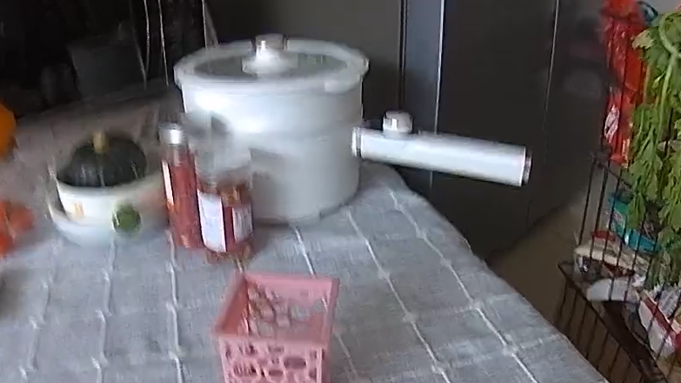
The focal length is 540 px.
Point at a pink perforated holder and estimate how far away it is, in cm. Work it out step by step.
Pixel: (277, 355)
Opposite edges: (217, 349), (328, 360)
Span in pixels = sqrt((328 - 217)^2 + (360 - 349)^2) = 112 px
Actual span ≈ 7.4 cm
Depth = focal length * actual span / span in pixels = 540 * 7.4 / 112 = 35.7 cm
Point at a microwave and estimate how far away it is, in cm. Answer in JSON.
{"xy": [46, 23], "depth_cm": 63.0}
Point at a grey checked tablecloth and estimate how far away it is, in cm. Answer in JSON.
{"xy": [133, 353], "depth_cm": 47.0}
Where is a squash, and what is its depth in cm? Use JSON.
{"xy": [103, 179], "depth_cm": 60.0}
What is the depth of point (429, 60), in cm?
70.6
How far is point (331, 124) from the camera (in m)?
0.590
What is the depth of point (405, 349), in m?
0.467
